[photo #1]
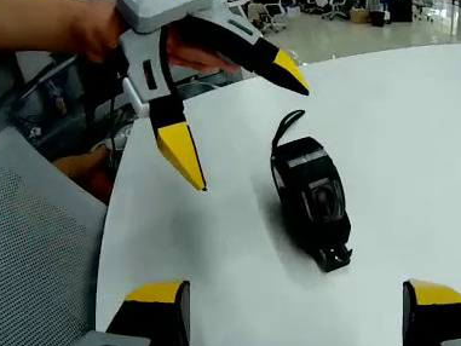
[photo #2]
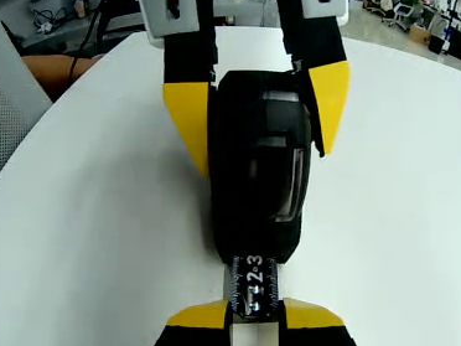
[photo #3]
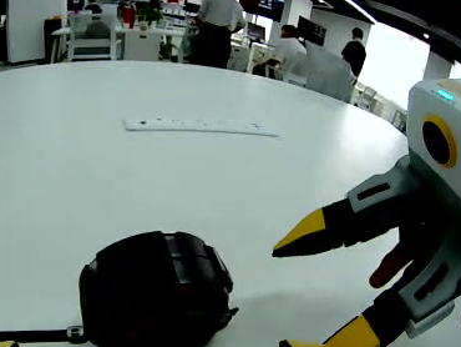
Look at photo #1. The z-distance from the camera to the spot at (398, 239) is 19.6 centimeters.
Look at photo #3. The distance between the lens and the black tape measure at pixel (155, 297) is 10.6 centimeters.
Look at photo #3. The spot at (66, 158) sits 28.5 centimeters from the camera.
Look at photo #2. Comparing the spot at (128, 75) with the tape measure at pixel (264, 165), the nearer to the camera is the tape measure at pixel (264, 165).
